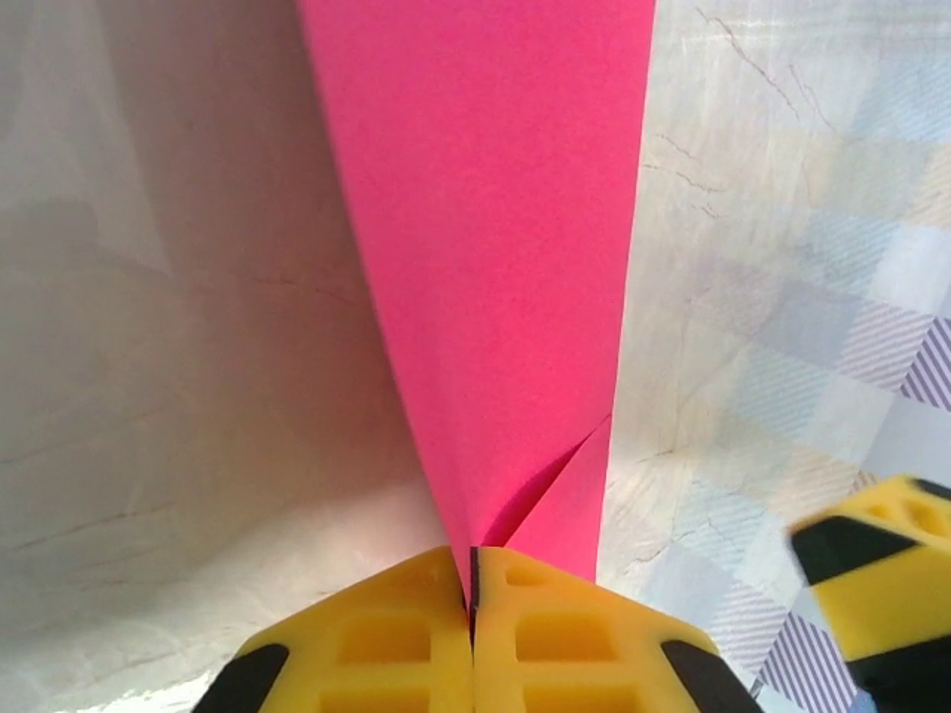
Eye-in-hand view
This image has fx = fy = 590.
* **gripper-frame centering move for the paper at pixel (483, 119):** right by 0.2 centimetres, then up by 6.6 centimetres
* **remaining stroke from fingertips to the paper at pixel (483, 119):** 3.3 centimetres
